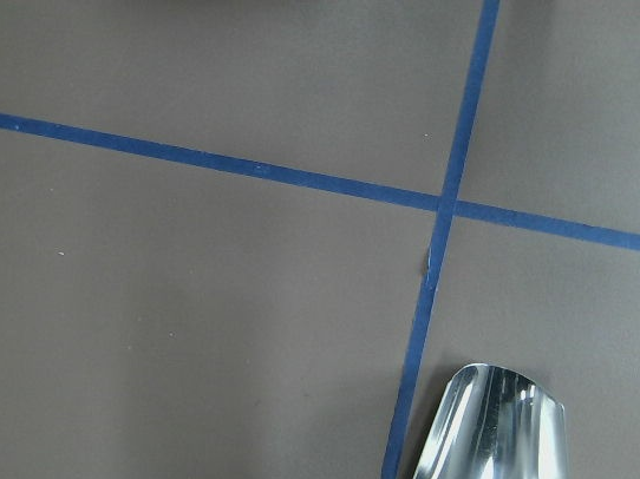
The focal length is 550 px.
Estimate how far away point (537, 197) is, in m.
0.342
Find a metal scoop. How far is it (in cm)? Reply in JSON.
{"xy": [487, 471], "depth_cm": 32.9}
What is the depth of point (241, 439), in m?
0.358
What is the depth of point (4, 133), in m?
0.364
